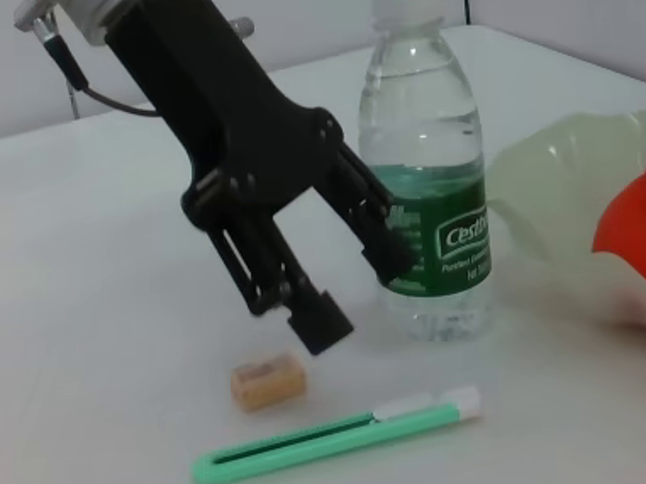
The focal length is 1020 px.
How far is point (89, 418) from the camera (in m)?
0.489
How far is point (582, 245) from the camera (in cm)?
57.0
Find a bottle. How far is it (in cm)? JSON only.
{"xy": [419, 128], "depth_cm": 47.5}
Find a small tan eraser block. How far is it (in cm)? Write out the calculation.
Location: (258, 386)
Endpoints: (233, 392), (303, 372)
Apparent span = √((303 - 233)² + (392 - 372)²) = 73 px
Actual span ≈ 3.4 cm
Depth = focal length × actual span / apparent span = 1020 × 3.4 / 73 = 47.5 cm
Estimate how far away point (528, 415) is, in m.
0.453
